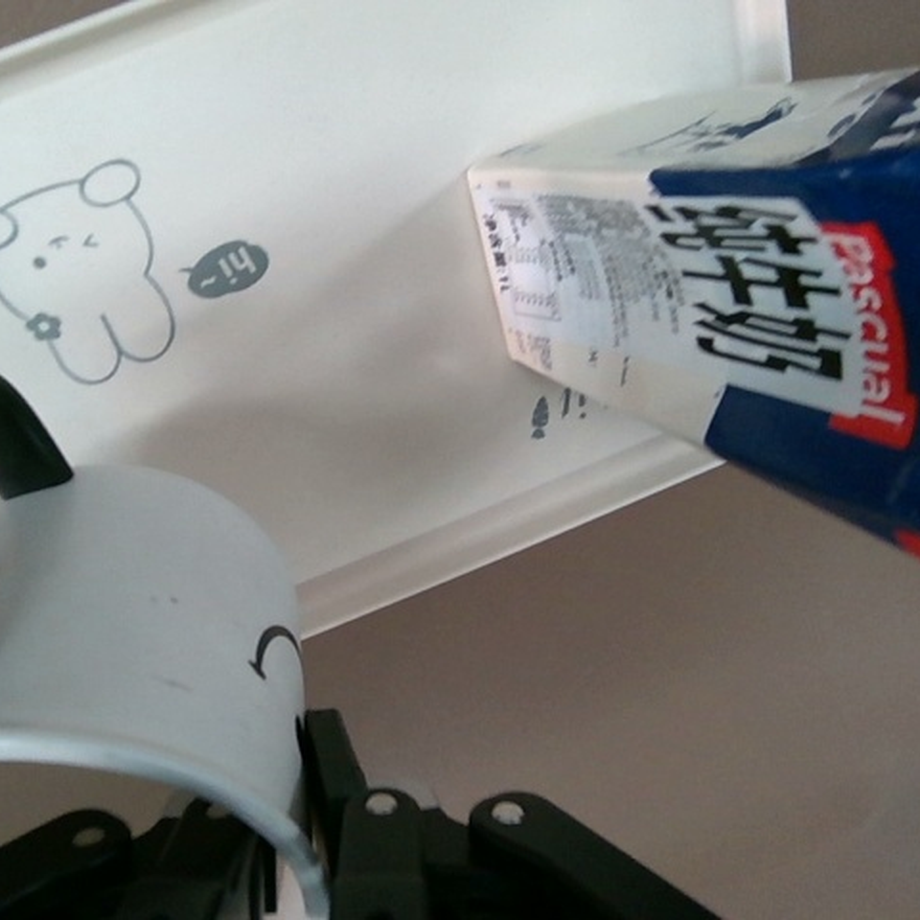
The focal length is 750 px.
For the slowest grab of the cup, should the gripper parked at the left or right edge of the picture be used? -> right
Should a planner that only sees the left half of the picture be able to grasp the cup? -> yes
